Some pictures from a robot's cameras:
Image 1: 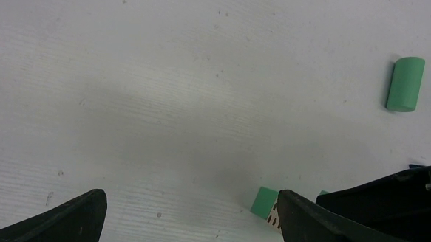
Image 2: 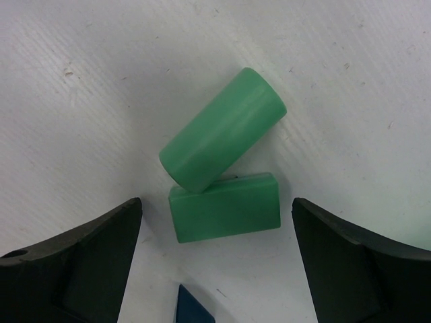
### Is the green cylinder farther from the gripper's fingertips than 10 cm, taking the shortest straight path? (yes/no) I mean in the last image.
no

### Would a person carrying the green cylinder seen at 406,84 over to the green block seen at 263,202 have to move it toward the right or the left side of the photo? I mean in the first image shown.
left

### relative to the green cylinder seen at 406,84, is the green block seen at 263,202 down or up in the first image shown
down

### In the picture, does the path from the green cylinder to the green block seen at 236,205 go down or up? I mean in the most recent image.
down

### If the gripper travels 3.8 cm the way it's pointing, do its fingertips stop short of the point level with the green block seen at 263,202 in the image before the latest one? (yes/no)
yes

